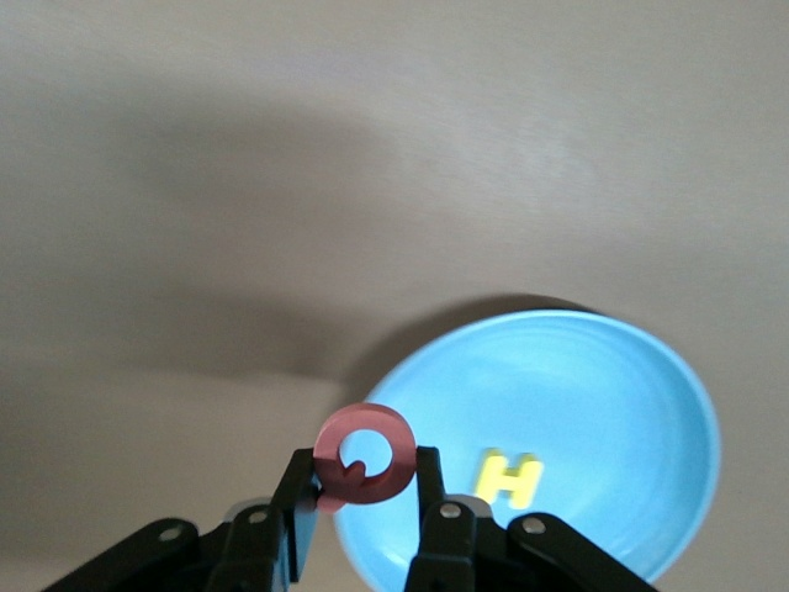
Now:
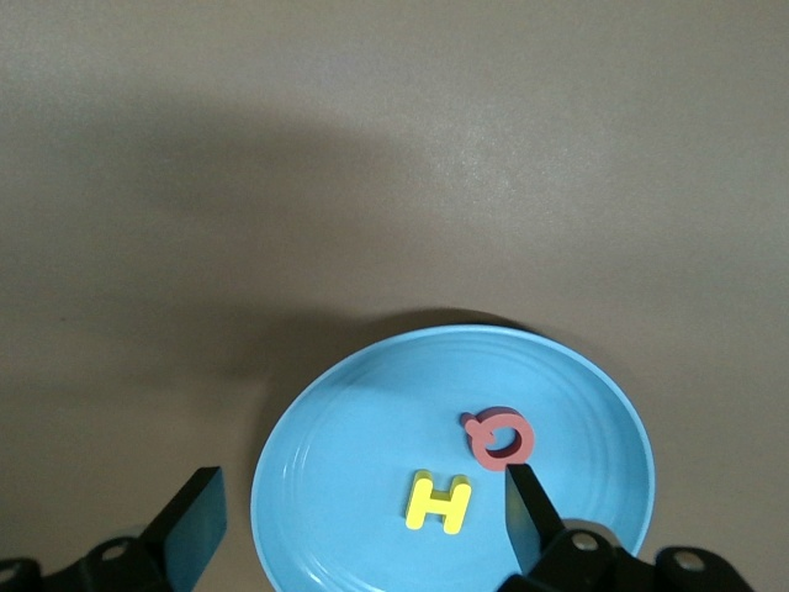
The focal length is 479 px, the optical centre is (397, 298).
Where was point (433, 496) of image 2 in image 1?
[503, 473]
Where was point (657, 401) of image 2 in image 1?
[714, 385]
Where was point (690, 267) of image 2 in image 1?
[753, 257]
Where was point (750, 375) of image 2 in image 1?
out of view
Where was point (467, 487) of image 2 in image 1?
[537, 464]
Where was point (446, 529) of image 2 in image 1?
[515, 505]
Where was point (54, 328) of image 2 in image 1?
[149, 310]
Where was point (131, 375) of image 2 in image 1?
[219, 356]
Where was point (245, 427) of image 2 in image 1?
[326, 407]
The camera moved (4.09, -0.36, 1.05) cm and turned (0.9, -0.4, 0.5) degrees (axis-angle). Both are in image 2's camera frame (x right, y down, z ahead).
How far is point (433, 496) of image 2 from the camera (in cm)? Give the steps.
Match in image 1: (503, 473)
Lens distortion: small
With the camera's turn undone = (503, 473) rotated by (-0.9, 0.4, -0.5) degrees = (509, 481)
Parallax in x = 509 - 433 = 76 px
Pixels from centre = 509 - 397 = 112 px
Depth = (focal length · move right - pixels from centre · move ahead) / parallax = (479 · 4.09 - 112 · 1.05) / 76 = (1959.11 - 117.6) / 76 = 1841.51 / 76 = 24.2 cm
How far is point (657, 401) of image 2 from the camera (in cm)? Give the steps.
Match in image 1: (714, 385)
Lens distortion: small
With the camera's turn undone = (714, 385) rotated by (-0.9, 0.4, -0.5) degrees = (721, 390)
Parallax in x = 721 - 657 = 64 px
Pixels from centre = 721 - 397 = 324 px
Depth = (focal length · move right - pixels from centre · move ahead) / parallax = (479 · 4.09 - 324 · 1.05) / 64 = (1959.11 - 340.2) / 64 = 1618.91 / 64 = 25.3 cm
